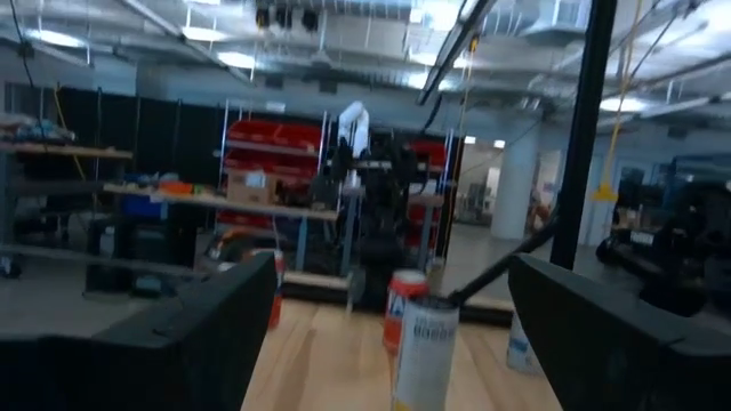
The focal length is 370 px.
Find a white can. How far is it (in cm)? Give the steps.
Pixel: (430, 313)
Opposite edges: (398, 351), (451, 358)
Apparent span = √((451 - 398)² + (358 - 351)²) = 53 px
Actual span ≈ 5.5 cm
Depth = focal length × actual span / apparent span = 370 × 5.5 / 53 = 38.4 cm
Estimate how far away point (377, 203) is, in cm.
69.3
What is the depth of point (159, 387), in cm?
5.2
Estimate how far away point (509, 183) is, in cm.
502.6
